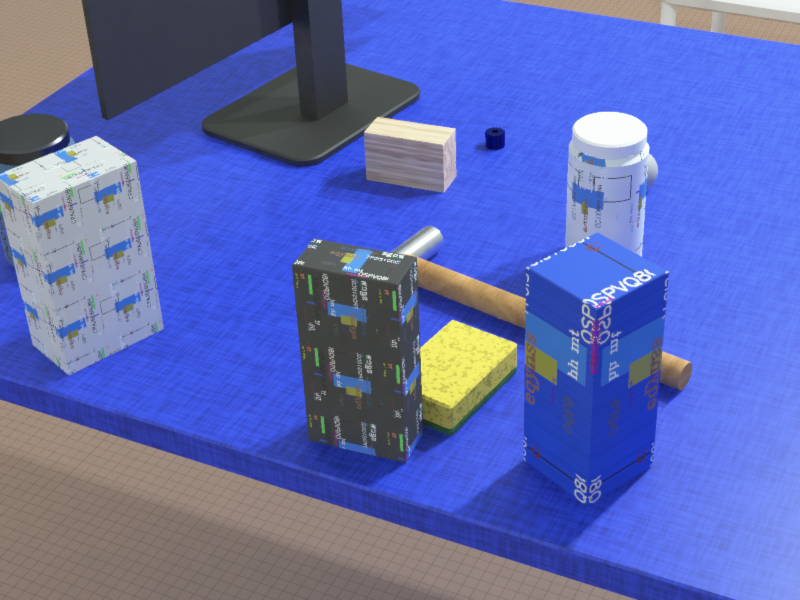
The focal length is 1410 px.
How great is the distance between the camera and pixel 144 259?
122.7 centimetres

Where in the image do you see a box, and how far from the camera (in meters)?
(81, 252), 1.178 meters

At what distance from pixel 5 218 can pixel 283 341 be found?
0.26 metres

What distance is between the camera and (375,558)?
2074 mm

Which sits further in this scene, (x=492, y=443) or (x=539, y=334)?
(x=492, y=443)

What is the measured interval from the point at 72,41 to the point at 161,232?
2399mm

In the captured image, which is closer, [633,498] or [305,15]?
[633,498]

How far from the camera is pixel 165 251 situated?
138.6cm

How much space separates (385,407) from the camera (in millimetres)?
1087

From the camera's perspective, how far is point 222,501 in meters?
2.19

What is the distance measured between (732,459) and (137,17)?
0.69 meters

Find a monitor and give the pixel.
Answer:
(270,112)

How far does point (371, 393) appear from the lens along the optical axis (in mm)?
1084

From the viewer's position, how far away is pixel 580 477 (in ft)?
3.46

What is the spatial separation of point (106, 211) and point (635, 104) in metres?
0.69

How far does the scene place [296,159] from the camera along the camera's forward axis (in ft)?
4.96

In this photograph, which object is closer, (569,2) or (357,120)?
(357,120)

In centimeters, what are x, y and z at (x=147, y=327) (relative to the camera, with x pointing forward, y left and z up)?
(126.2, 22.6, -2.5)

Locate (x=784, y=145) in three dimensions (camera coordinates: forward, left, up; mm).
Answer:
(1514, -413, 166)
